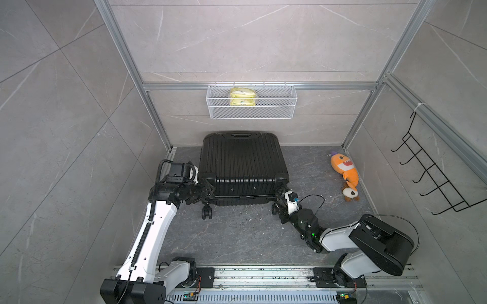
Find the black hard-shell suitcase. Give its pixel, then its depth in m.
(241, 172), 0.786 m
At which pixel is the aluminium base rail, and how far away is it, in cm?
(231, 281), 75.4 cm
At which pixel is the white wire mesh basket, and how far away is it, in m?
(233, 101), 0.882 m
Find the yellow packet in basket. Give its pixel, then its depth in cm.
(239, 96), 89.5 cm
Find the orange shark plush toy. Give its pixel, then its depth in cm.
(342, 164), 103.3 cm
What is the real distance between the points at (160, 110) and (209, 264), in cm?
86.1
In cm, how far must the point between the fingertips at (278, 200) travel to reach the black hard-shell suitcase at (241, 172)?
23.3
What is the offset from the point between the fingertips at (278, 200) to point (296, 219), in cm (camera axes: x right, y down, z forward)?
5.7, 5.4, -12.1
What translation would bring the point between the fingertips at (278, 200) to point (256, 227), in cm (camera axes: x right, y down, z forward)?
-10.3, 13.3, 1.7
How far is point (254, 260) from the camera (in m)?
0.797
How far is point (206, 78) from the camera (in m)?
0.919
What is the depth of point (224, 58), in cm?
84.8
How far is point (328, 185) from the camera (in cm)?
104.3
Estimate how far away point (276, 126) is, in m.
1.152
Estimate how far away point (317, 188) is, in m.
1.032
